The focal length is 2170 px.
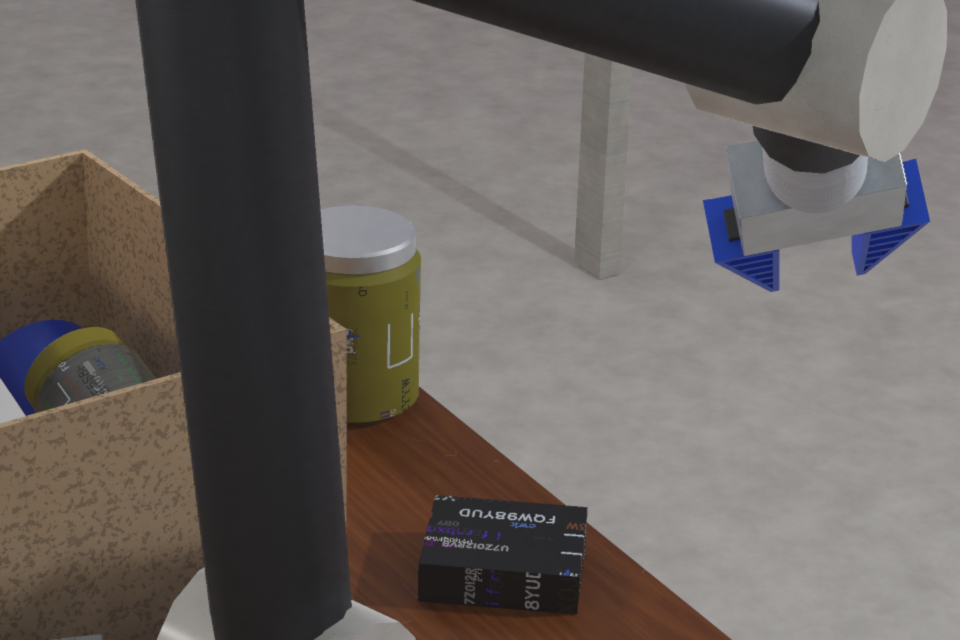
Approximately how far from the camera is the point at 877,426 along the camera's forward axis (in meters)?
2.831

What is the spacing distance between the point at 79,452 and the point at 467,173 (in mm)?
2535

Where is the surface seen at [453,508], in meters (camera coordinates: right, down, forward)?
(-0.015, 0.109, 1.253)

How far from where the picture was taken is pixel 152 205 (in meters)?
1.283

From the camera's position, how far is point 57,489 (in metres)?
1.064

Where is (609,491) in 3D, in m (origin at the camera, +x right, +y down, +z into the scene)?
(0.159, 0.211, 2.663)

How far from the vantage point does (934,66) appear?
83.7 centimetres

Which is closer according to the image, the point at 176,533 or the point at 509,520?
the point at 176,533

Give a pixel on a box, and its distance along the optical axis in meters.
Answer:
(503, 554), 1.210 meters

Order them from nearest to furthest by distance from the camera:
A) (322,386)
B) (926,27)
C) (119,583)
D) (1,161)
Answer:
(322,386) → (926,27) → (119,583) → (1,161)

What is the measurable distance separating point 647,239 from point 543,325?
1.159 ft

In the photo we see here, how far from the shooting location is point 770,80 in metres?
0.800

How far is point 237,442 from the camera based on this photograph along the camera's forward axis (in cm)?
75.6

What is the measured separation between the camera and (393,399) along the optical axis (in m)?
1.388

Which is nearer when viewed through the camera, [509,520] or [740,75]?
[740,75]

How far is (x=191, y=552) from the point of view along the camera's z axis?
1131mm

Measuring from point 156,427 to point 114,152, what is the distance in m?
2.588

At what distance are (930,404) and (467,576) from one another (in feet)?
5.890
